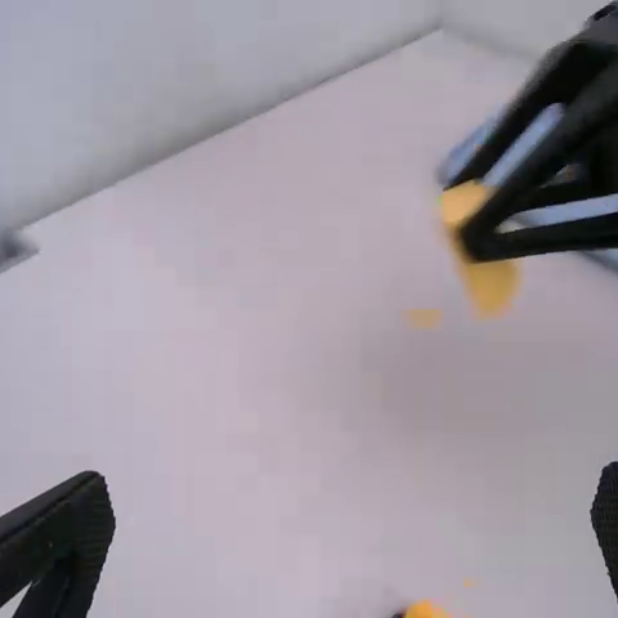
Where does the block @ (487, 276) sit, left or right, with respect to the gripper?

Right.

